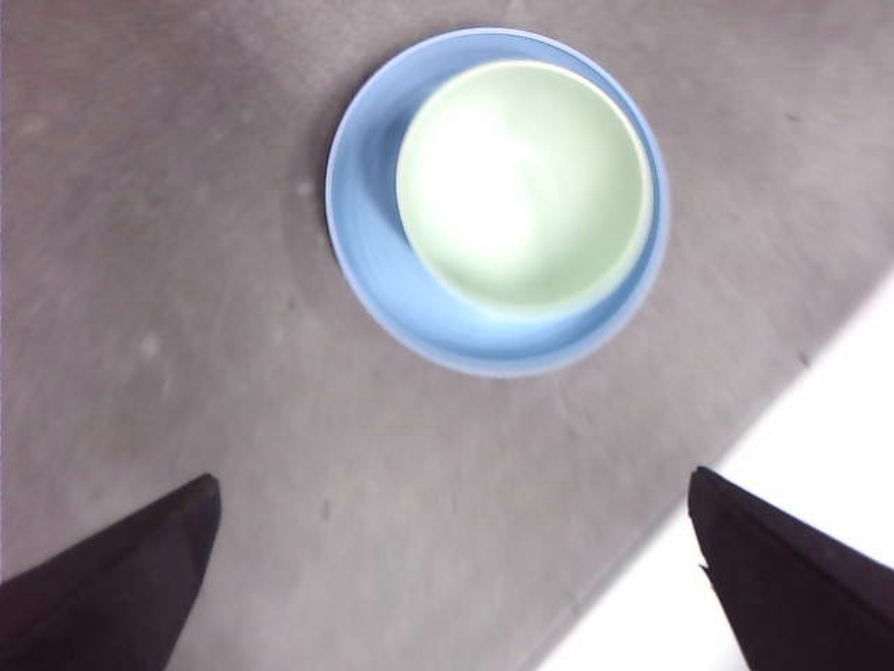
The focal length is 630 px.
Q: To get to the green bowl seen at (525, 175), what vertical direction in the photo does the blue plate seen at (467, 338) need to move in?
A: Up.
Q: So in this frame, is the green bowl seen at (525, 175) off to the left or the right of the gripper?
A: Right.
Q: Picture the gripper moving 7.3 inches forward the way it points: would its fingertips end up short of the blue plate seen at (467, 338)?
A: Yep.
